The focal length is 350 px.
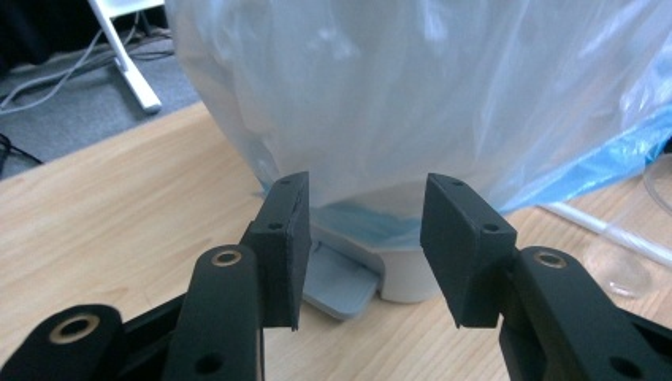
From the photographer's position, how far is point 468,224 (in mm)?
79

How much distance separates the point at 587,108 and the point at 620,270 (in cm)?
21.1

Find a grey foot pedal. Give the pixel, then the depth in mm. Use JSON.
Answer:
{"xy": [341, 281], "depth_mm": 237}

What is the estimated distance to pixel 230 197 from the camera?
0.324 m

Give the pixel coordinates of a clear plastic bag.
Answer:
(412, 88)

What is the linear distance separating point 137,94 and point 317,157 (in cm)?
158.3

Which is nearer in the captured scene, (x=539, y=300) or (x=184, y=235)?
(x=539, y=300)

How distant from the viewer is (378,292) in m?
0.262

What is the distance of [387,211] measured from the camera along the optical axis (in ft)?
0.534

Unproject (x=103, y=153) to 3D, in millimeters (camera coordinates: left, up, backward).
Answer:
(249, 41, -365)

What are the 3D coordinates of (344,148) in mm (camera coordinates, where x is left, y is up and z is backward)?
(-3, 16, -125)

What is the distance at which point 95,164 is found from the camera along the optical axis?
35.5cm

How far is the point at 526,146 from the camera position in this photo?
132 millimetres

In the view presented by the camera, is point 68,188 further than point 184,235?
Yes

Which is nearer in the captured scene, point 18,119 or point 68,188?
point 68,188

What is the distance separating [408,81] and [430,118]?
0.014m

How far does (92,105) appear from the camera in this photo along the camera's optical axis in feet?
4.704

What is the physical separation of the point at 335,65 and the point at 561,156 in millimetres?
112

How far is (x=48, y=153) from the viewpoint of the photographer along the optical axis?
1247 mm
